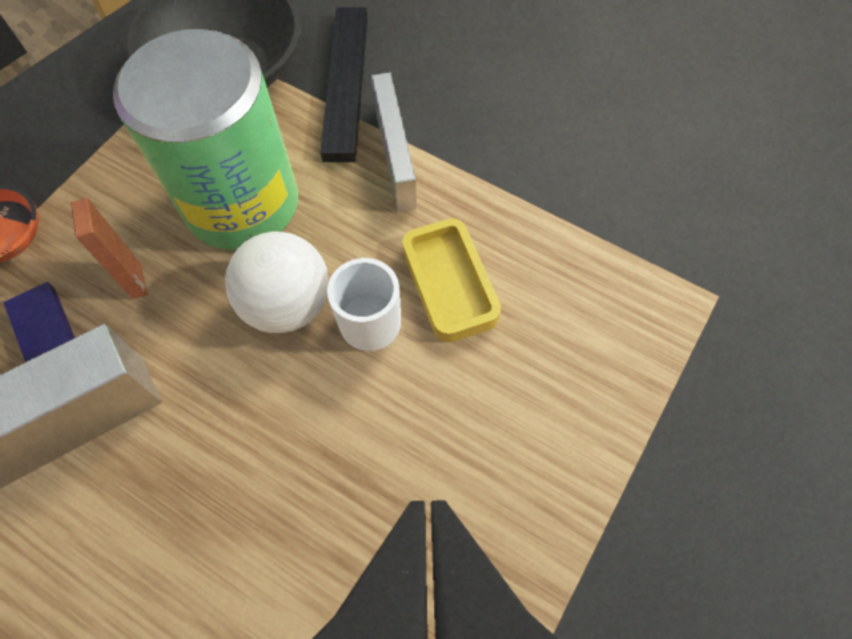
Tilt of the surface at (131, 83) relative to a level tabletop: 0°
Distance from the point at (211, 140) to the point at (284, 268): 72mm
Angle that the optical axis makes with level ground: 65°
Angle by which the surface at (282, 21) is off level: 53°
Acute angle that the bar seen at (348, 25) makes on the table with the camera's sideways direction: 89°
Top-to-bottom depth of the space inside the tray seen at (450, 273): 9mm
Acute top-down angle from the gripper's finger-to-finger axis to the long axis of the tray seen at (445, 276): 72°
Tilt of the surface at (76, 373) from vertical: 90°
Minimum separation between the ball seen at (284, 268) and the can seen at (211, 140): 16mm
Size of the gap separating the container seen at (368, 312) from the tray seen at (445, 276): 15mm
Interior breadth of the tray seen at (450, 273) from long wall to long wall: 30mm
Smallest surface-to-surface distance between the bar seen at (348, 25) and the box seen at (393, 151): 11mm
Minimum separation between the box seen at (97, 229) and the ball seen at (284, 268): 58mm
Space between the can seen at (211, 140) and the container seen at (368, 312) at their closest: 65mm
